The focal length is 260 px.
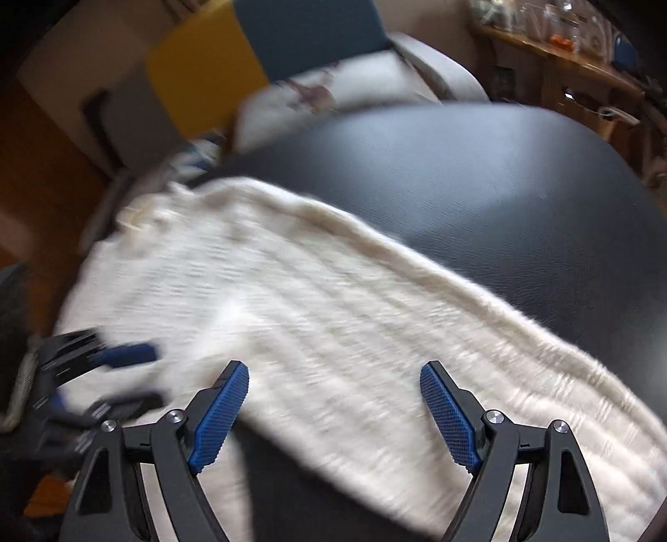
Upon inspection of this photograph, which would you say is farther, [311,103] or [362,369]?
[311,103]

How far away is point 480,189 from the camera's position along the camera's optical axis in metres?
0.151

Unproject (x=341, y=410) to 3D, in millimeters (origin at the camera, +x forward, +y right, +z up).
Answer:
(112, 5, -57)

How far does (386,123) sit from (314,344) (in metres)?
0.229

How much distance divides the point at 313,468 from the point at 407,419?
0.051 metres

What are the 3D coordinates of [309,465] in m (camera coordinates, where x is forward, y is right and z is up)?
(0.103, -0.011, -0.085)

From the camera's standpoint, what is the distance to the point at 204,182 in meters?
0.284

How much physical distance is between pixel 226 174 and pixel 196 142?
559 mm

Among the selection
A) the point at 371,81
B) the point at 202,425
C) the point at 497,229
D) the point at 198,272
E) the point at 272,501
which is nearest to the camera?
the point at 202,425

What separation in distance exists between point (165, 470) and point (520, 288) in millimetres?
172

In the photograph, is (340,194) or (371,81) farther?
(371,81)

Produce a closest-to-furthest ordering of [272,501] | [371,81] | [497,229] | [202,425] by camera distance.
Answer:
[202,425] → [272,501] → [497,229] → [371,81]

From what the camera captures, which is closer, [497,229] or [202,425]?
[202,425]

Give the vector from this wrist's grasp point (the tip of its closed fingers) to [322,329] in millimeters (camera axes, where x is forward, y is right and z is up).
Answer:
(7, -6, 16)

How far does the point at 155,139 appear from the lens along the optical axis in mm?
681

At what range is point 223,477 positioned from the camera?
0.108 metres

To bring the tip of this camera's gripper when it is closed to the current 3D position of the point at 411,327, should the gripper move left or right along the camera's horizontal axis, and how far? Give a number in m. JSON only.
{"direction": "right", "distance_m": 0.040}

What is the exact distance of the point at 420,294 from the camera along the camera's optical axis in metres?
0.132

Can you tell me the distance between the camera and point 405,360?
0.117m

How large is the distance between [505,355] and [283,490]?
5.15 inches

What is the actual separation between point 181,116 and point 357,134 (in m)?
0.821

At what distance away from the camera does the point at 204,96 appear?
579 mm

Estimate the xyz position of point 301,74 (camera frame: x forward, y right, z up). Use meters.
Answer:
(0.544, -0.087, 0.633)

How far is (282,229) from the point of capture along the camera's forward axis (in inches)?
7.09

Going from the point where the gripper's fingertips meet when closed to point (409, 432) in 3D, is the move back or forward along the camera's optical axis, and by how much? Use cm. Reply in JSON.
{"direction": "back", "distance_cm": 3.0}

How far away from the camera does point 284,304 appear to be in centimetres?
15.0

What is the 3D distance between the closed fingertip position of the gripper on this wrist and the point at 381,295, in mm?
44
